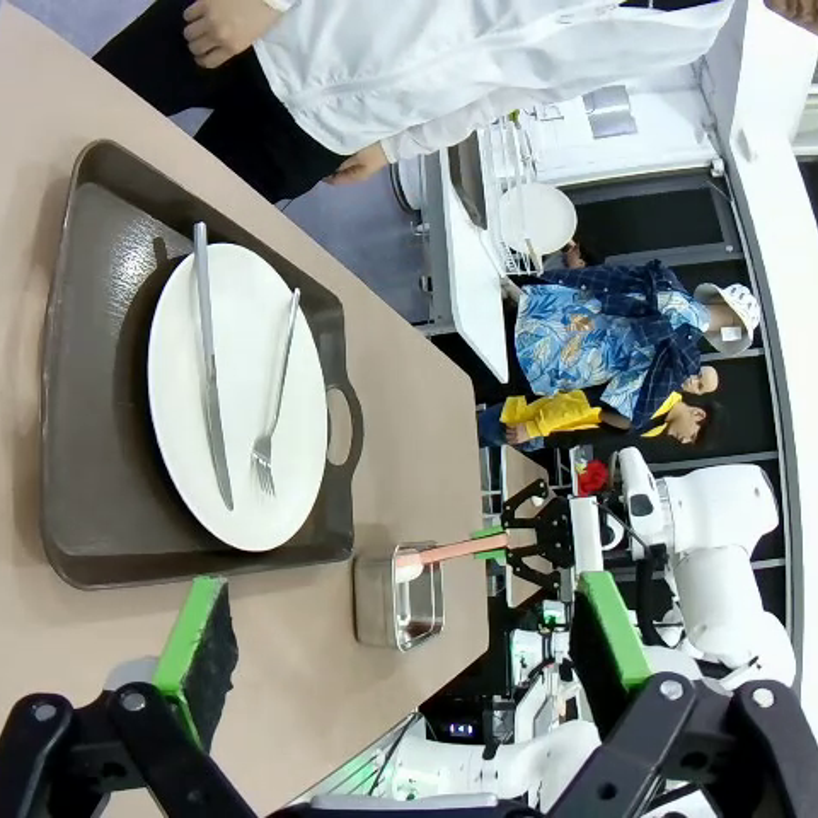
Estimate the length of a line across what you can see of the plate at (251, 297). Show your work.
True size ≈ 24.9 cm
Edge pixels: (212, 246), (262, 549)
Apparent size = √((262 − 212)² + (549 − 246)²) = 307 px
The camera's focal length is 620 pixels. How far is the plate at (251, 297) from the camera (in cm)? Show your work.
Distance = focal length × true size ÷ apparent size = 620 × 24.9 ÷ 307 = 50.3 cm
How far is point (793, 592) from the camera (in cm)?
376.6
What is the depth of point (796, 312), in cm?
383.9
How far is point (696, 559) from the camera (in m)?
0.627
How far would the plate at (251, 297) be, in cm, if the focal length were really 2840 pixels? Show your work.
Distance = focal length × true size ÷ apparent size = 2840 × 24.9 ÷ 307 = 230.3 cm
